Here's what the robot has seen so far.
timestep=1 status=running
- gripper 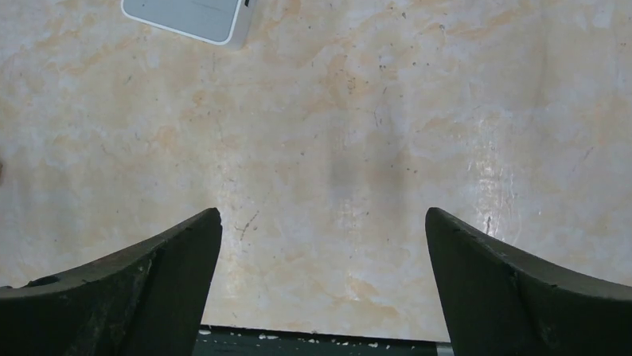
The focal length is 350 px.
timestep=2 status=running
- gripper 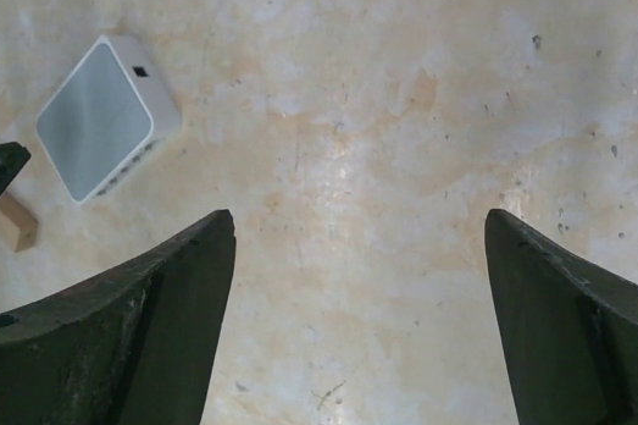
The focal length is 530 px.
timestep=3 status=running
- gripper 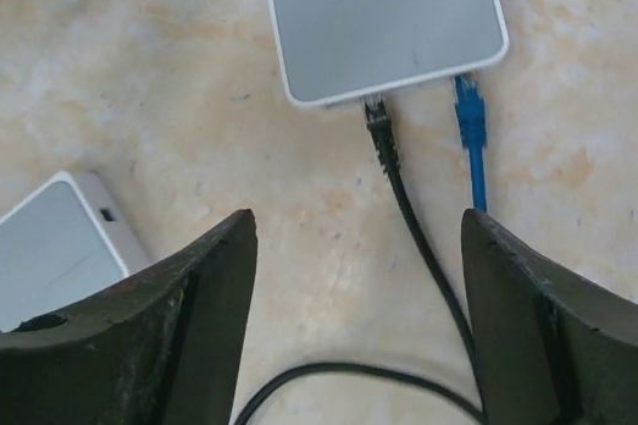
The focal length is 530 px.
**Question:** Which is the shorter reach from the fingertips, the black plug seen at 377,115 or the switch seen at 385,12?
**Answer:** the black plug

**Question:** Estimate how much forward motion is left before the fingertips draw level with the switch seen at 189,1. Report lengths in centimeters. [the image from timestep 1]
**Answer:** ~19.1 centimetres

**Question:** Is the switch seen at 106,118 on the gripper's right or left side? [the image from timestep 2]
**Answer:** left

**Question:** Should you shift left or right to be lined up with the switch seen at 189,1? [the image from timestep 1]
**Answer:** left

